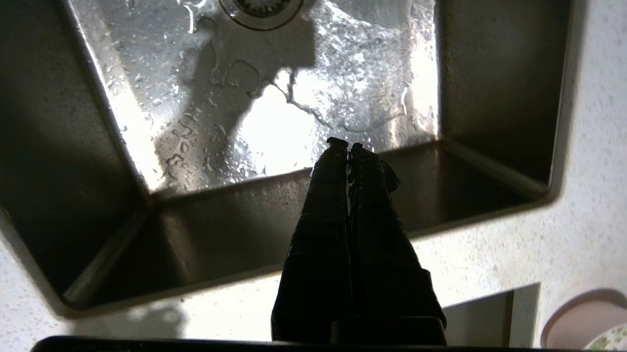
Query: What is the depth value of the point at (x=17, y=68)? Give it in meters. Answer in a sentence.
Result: The point at (x=17, y=68) sits 0.32 m from the camera.
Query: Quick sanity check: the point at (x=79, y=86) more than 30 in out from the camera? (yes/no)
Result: no
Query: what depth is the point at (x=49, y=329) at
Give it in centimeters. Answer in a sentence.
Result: The distance from the camera to the point at (x=49, y=329) is 28 cm.
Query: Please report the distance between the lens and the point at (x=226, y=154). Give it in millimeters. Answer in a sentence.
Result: The point at (x=226, y=154) appears at a camera distance of 474 mm.
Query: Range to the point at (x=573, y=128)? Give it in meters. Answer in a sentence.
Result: From the lens, the point at (x=573, y=128) is about 0.30 m away.
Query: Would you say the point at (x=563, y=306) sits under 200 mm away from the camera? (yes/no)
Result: no
